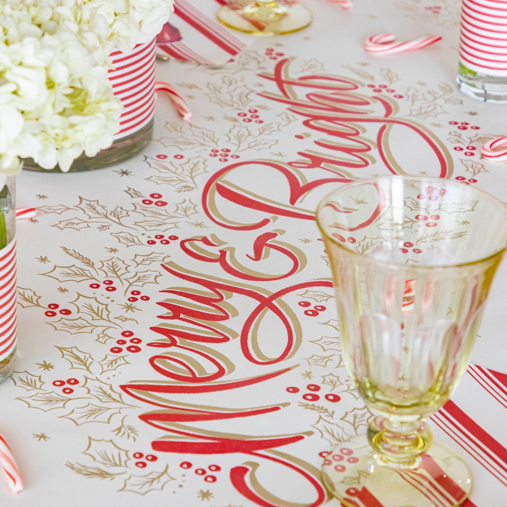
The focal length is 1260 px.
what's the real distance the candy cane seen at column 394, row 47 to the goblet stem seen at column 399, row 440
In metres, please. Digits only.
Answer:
0.51
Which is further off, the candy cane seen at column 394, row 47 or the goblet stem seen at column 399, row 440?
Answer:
candy cane
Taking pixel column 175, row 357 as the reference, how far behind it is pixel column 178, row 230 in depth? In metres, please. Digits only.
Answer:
0.11
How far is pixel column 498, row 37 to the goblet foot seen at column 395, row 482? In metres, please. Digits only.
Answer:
0.43
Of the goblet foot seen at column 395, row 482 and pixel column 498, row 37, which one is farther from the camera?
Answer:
pixel column 498, row 37
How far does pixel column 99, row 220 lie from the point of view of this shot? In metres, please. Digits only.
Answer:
0.74
